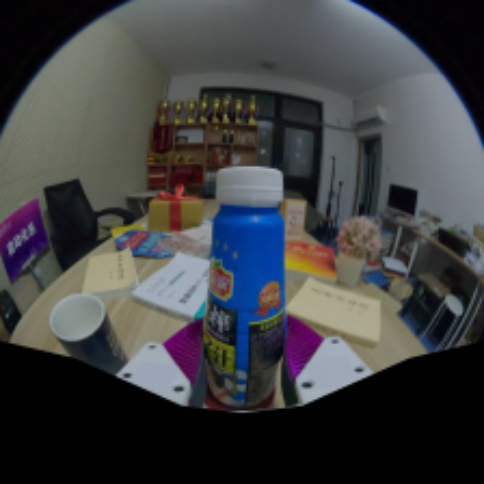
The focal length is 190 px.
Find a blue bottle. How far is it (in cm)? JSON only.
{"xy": [245, 281], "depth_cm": 8.8}
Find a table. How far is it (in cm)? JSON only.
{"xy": [307, 338], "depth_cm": 9.8}
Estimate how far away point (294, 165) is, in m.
3.178
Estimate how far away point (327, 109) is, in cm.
269.9
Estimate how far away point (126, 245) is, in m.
0.493
